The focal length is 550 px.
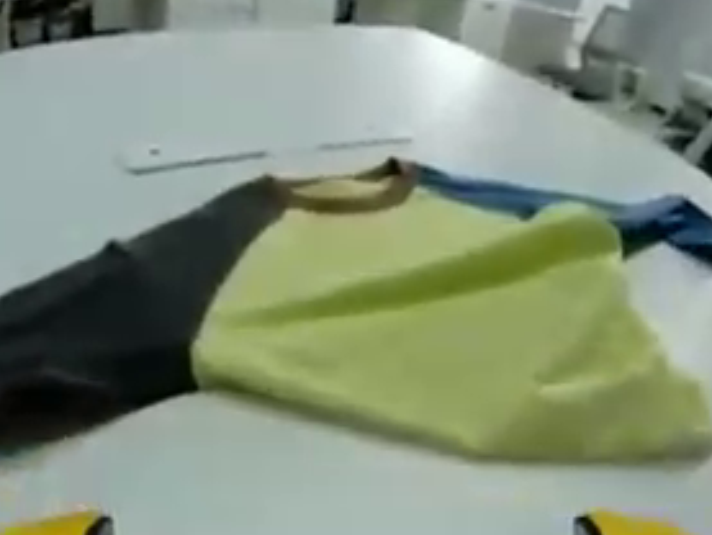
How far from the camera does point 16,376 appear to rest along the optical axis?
0.227 m

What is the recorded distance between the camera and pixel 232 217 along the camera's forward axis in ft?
1.258

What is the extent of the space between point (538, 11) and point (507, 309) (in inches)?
133.32

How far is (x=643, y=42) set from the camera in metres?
2.844

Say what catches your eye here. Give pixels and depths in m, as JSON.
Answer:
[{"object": "thin white strip", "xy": [237, 153], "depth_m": 0.488}, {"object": "blue sleeve", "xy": [679, 225], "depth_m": 0.471}]

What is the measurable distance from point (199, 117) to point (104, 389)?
39.2cm

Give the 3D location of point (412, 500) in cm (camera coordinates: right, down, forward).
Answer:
(2.5, 10.1, 22.3)

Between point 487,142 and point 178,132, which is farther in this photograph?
point 487,142

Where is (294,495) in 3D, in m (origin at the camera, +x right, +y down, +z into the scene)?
(-0.026, 0.097, 0.218)

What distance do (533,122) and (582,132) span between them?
76mm

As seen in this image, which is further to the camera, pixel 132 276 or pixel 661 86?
pixel 661 86

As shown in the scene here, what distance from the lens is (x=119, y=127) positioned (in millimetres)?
520

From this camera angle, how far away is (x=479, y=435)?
0.830 feet

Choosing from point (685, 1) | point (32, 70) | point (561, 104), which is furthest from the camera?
point (685, 1)

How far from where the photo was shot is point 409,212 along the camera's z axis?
16.54 inches

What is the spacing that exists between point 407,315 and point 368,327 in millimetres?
27

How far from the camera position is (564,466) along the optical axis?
24.5cm

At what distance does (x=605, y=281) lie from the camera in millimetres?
333
